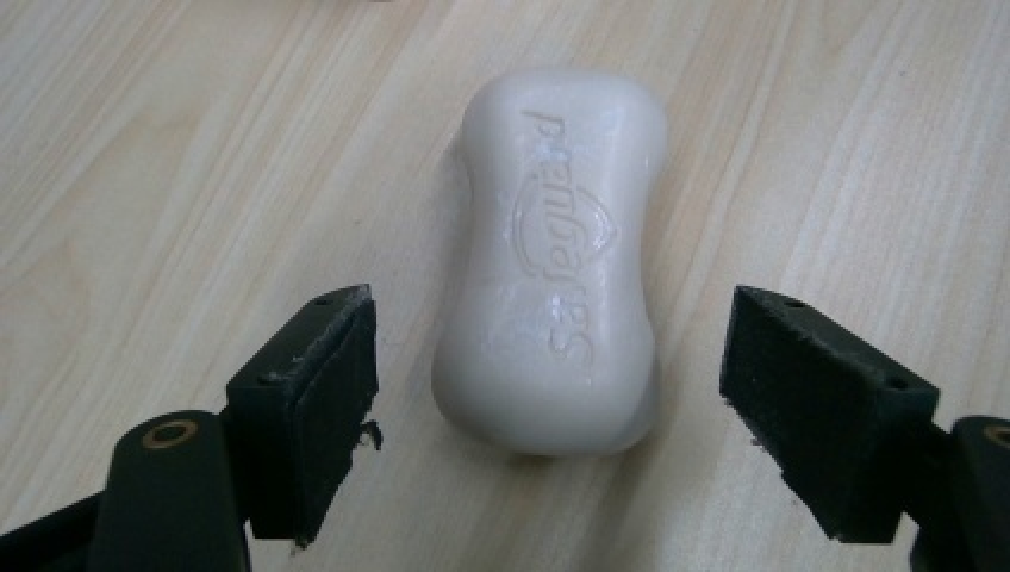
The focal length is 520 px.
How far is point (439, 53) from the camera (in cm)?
15.9
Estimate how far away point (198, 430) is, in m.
0.065
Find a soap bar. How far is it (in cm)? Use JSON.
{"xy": [544, 372], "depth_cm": 10.5}
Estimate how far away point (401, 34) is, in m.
0.162
